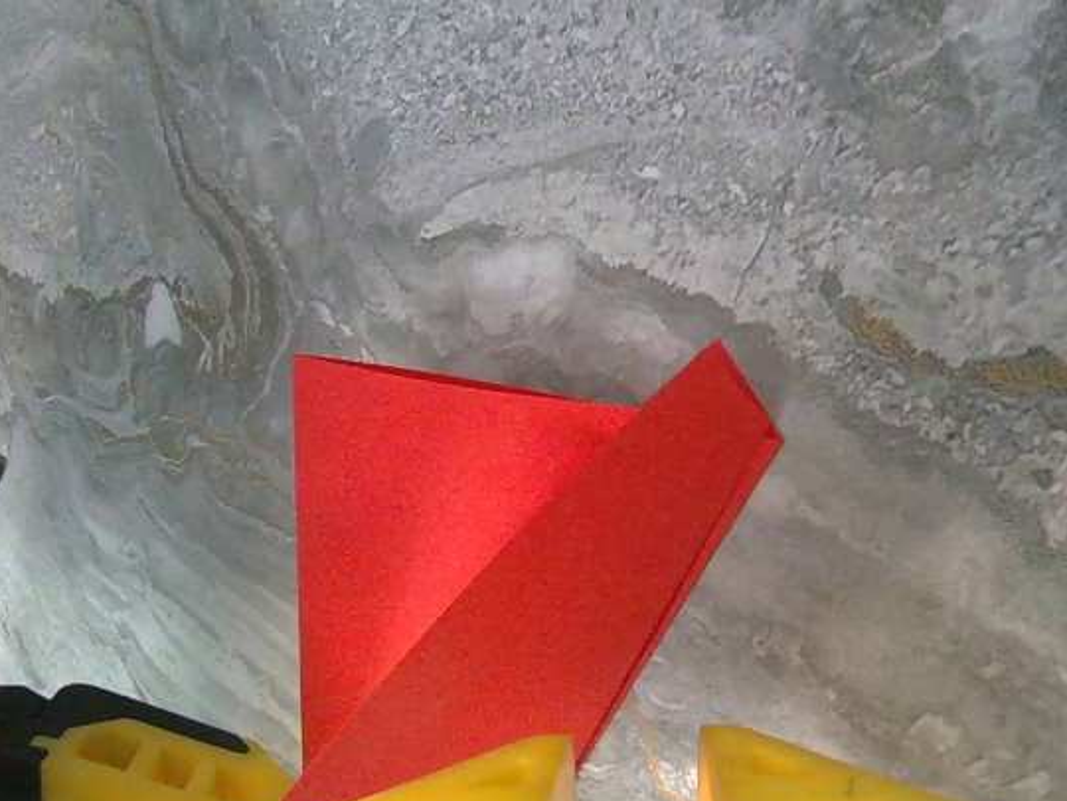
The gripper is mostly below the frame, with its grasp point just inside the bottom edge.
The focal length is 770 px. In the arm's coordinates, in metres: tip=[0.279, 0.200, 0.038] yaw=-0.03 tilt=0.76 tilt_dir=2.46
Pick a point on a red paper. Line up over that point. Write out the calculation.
Red paper: pixel (510, 604)
Spot straight below the gripper: (732, 716)
Offset right in the image ≈ -0.020 m
Offset up in the image ≈ 0.018 m
Image right, in the arm's axes = (cos(yaw), sin(yaw)) = (cos(-0.03), sin(-0.03)) = (1.000, -0.030)
Image up, in the arm's axes = (-sin(yaw), cos(yaw)) = (0.030, 1.000)
Move = offset right × image right + offset up × image up = -0.020 × (1.000, -0.030) + 0.018 × (0.030, 1.000) = (-0.019, 0.019) m
New position = tip + move = (0.279, 0.200) + (-0.019, 0.019) = (0.260, 0.219) m
Distance to move = √((-0.019)² + 0.019²) = 0.027 m
Lined up before moving (within 0.02 m)? 0.027 ≥ 0.02, so no
